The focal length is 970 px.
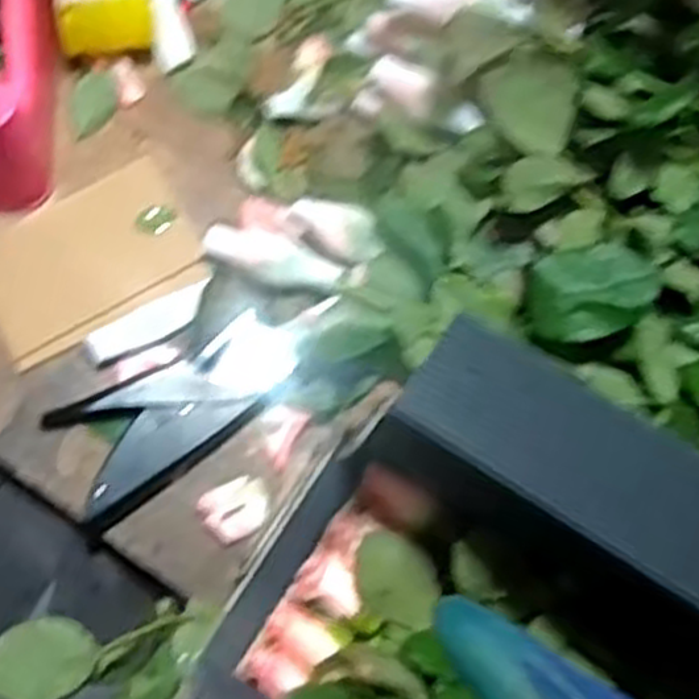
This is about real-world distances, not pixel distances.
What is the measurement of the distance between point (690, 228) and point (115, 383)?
0.34 metres

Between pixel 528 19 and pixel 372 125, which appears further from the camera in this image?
pixel 372 125

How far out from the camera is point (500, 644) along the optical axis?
1.184 ft

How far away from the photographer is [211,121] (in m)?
0.62

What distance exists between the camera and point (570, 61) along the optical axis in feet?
1.84

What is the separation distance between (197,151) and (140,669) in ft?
1.02

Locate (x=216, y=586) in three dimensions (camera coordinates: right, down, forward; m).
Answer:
(-0.079, 0.133, 0.570)

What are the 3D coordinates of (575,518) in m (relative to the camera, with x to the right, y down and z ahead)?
(0.087, 0.066, 0.432)

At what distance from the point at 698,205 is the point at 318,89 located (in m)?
0.22

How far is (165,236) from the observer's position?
23.58 inches

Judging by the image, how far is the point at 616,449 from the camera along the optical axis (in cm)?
42.2

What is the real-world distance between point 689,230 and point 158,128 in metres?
0.32

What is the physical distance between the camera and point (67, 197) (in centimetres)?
59.5

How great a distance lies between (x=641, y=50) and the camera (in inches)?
22.58

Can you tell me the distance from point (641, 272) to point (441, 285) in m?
0.11

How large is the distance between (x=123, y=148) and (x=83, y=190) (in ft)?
0.13

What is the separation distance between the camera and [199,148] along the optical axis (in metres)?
0.62

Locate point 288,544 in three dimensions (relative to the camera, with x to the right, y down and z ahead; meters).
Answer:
(-0.038, 0.106, 0.562)

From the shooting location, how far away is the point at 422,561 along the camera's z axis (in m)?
0.53
